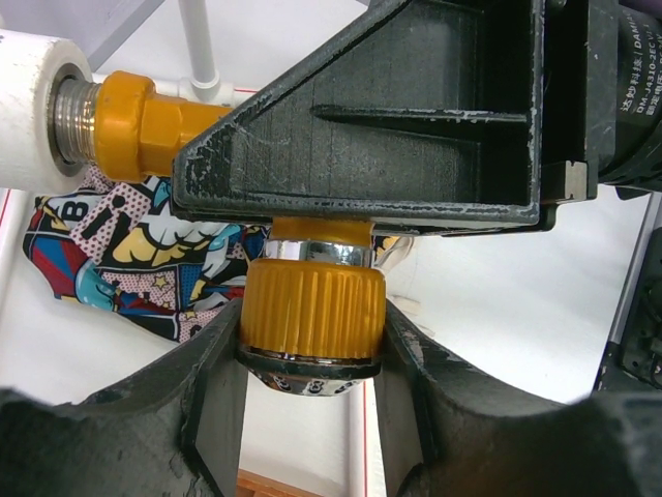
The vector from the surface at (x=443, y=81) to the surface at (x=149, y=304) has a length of 395 millimeters.
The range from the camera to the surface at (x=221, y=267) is 456 millimeters.
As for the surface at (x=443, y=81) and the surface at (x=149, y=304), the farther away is the surface at (x=149, y=304).
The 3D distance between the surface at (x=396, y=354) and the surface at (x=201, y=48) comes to 456 millimeters.
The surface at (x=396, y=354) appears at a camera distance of 95 millimeters.
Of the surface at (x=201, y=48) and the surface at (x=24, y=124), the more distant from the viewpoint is the surface at (x=201, y=48).
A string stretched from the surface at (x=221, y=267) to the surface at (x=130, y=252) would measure 89 millimeters.
